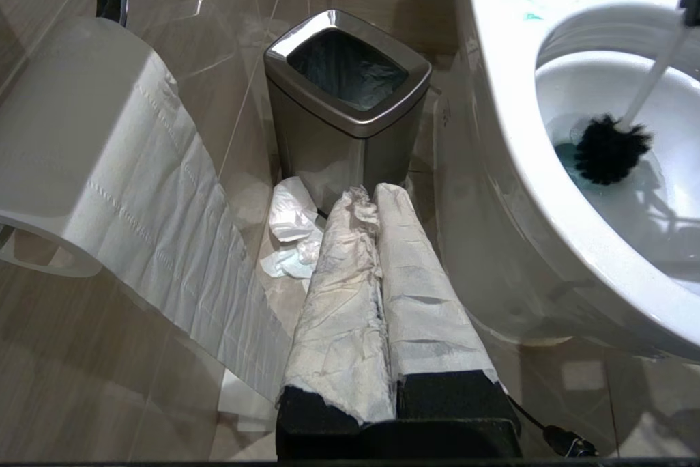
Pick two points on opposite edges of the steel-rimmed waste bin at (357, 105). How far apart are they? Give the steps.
Physical span ≈ 24.6 cm
Endpoints: (274, 120), (425, 94)
Span in pixels = √((425 - 274)² + (120 - 94)²) = 153 px
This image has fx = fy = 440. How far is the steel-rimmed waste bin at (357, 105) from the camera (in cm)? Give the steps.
Depth = focal length · physical span / span in pixels = 440 · 24.6 / 153 = 70.7 cm
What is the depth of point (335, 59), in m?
0.748
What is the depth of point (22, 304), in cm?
26.2
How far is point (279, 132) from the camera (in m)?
0.770
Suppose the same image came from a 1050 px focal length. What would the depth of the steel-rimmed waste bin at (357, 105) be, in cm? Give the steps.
Depth = focal length · physical span / span in pixels = 1050 · 24.6 / 153 = 168.8 cm
